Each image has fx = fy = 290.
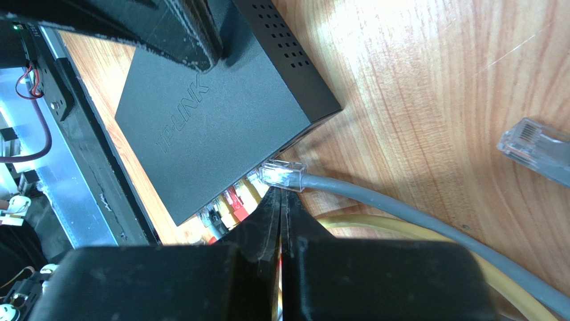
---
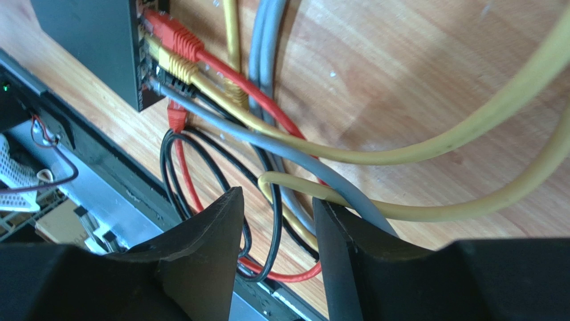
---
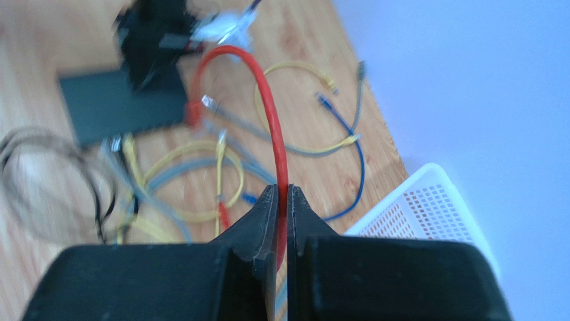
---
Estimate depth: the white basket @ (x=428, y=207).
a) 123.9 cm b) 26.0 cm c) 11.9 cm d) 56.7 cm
d)
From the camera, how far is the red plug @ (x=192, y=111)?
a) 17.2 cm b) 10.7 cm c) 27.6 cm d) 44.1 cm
d)
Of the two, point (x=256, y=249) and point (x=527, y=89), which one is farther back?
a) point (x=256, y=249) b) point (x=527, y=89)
b)
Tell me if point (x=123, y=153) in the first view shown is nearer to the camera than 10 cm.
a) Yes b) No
b)
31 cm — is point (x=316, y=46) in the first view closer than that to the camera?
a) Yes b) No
a)
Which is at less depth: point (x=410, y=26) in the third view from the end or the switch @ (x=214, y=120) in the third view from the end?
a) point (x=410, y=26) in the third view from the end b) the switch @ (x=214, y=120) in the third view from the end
a)
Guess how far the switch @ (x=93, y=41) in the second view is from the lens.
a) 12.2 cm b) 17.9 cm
b)
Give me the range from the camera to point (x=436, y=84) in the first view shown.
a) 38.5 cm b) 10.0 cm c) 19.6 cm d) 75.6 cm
b)
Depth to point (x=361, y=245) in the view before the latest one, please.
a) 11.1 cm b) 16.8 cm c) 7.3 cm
c)
